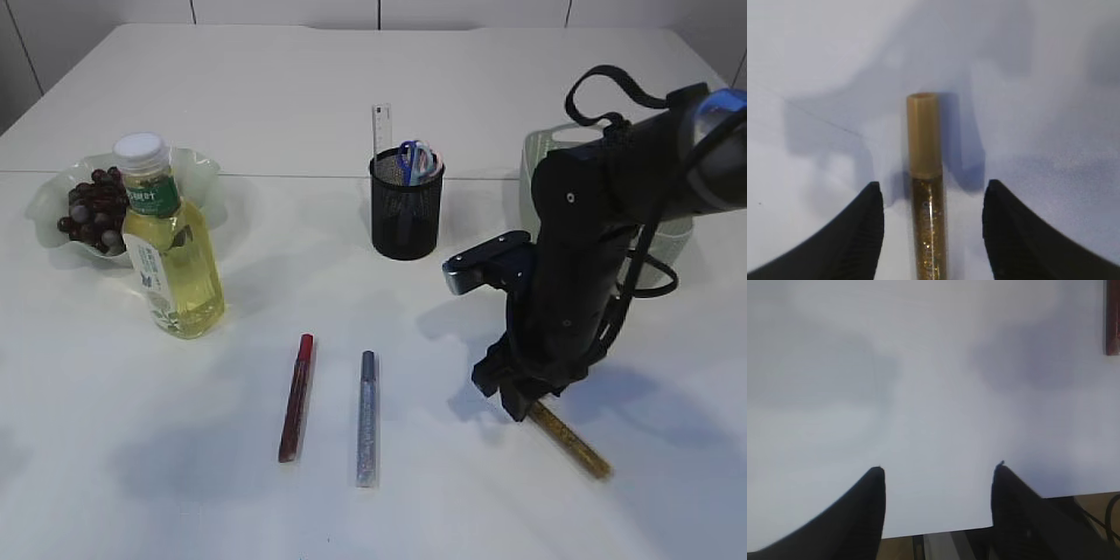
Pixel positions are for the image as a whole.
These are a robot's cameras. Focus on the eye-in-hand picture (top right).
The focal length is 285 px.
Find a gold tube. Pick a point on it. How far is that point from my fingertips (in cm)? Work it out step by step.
Where the fingertips would meet: pixel (931, 189), depth ~ 12.1 cm
Gold tube: pixel (928, 198), depth ~ 11.7 cm
Ahead = object depth - fingertip depth = 11.7 - 12.1 = -0.4 cm
Right of the fingertips ~ -0.1 cm
Down from the fingertips ~ 0.3 cm
Distance = sqrt(ahead**2 + right**2 + down**2) = sqrt((-0.4)**2 + (-0.1)**2 + 0.3**2) = 0.5 cm
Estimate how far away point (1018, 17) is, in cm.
10.6
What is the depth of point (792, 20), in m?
0.106
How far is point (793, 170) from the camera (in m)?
0.125
